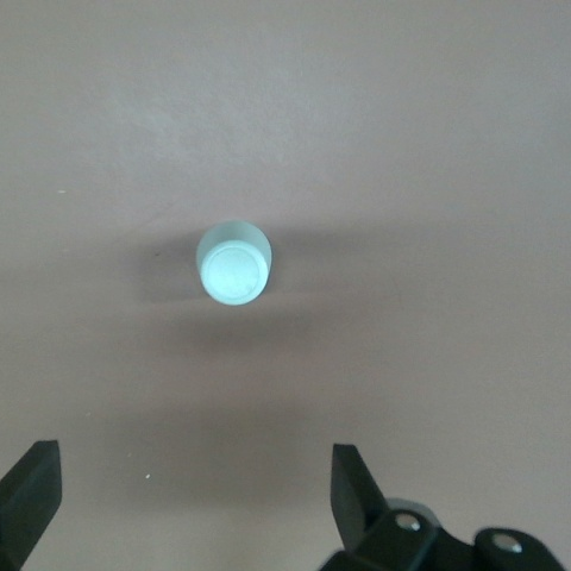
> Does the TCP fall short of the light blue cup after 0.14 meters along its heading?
yep
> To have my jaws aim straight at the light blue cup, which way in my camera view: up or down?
up
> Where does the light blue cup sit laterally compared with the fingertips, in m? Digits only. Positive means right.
0.016
